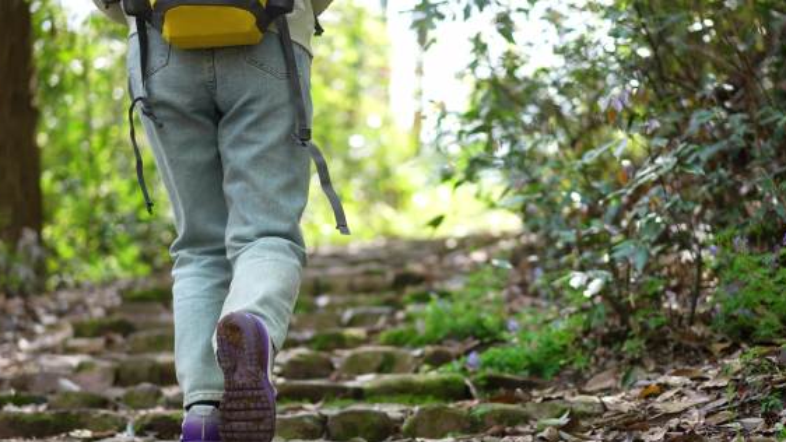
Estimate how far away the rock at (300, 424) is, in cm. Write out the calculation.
Endpoints: (276, 426), (324, 426)
Physical span ~ 15.4 cm
Span in the image = 324 - 276 = 48 px
Focal length ~ 1070 px
Distance from the camera = focal length * physical span / span in the image = 1070 * 15.4 / 48 = 343.3 cm
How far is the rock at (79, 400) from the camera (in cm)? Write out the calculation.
Endpoints: (47, 401), (111, 401)
Physical span ~ 24.1 cm
Span in the image = 111 - 47 = 64 px
Distance from the camera = focal length * physical span / span in the image = 1070 * 24.1 / 64 = 402.9 cm
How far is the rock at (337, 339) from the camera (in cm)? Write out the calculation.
Endpoints: (307, 343), (367, 334)
Physical span ~ 28.4 cm
Span in the image = sqrt((367 - 307)**2 + (343 - 334)**2) = 61 px
Distance from the camera = focal length * physical span / span in the image = 1070 * 28.4 / 61 = 498.2 cm
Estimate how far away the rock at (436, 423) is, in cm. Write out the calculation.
Endpoints: (403, 424), (471, 423)
Physical span ~ 20.9 cm
Span in the image = sqrt((471 - 403)**2 + (424 - 423)**2) = 68 px
Distance from the camera = focal length * physical span / span in the image = 1070 * 20.9 / 68 = 328.9 cm
